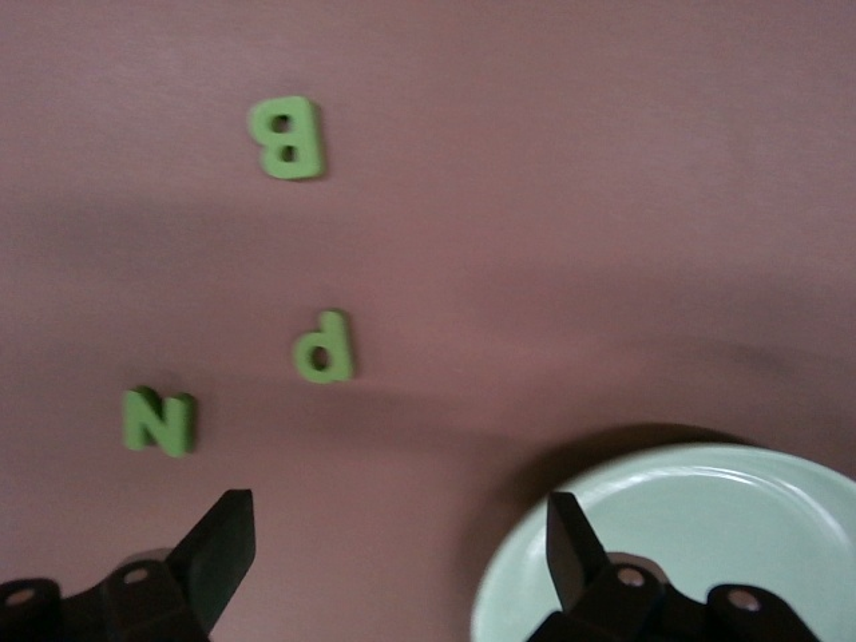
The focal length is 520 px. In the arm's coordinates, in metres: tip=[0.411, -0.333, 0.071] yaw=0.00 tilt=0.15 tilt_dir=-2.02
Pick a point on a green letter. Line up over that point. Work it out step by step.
Green letter: at (153, 421)
Where the gripper would land: (421, 420)
Gap right in the image: about -0.128 m
Gap up in the image: about 0.001 m
Image right, in the arm's axes = (cos(yaw), sin(yaw)) = (cos(0.00), sin(0.00)) = (1.000, 0.000)
Image up, in the arm's axes = (-sin(yaw), cos(yaw)) = (0.000, 1.000)
Move = gap right * image right + gap up * image up = -0.128 * (1.000, 0.000) + 0.001 * (0.000, 1.000) = (-0.128, 0.001) m
Goal = tip + move = (0.411, -0.333) + (-0.128, 0.001) = (0.283, -0.332) m
Distance to move = sqrt((-0.128)^2 + 0.001^2) = 0.128 m
Lined up before the move (within 0.02 m)? 0.128 >= 0.02, so no
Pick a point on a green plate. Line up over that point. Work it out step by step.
Green plate: at (717, 514)
Where the gripper would land: (421, 420)
Gap right in the image: about 0.137 m
Gap up in the image: about -0.044 m
Image right, in the arm's axes = (cos(yaw), sin(yaw)) = (cos(0.00), sin(0.00)) = (1.000, 0.000)
Image up, in the arm's axes = (-sin(yaw), cos(yaw)) = (0.000, 1.000)
Move = gap right * image right + gap up * image up = 0.137 * (1.000, 0.000) + (-0.044) * (0.000, 1.000) = (0.137, -0.044) m
Goal = tip + move = (0.411, -0.333) + (0.137, -0.044) = (0.548, -0.377) m
Distance to move = sqrt(0.137^2 + (-0.044)^2) = 0.144 m
Lined up before the move (within 0.02 m)? 0.144 >= 0.02, so no
